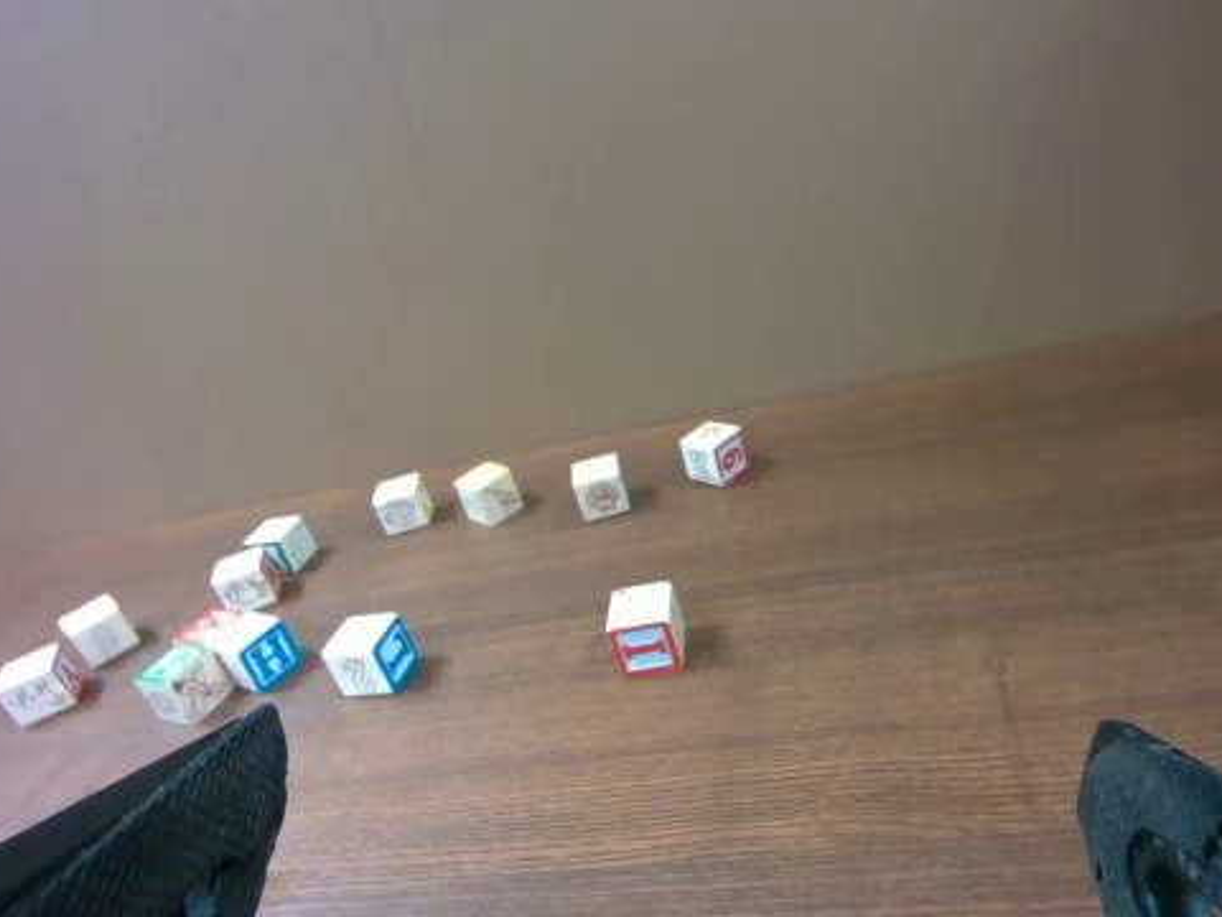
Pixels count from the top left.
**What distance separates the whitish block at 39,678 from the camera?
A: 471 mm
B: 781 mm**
A: 471 mm

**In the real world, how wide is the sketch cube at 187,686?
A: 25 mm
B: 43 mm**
B: 43 mm

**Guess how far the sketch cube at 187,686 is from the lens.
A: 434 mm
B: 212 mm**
A: 434 mm

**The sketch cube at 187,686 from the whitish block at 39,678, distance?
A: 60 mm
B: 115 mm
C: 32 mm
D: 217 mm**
B: 115 mm

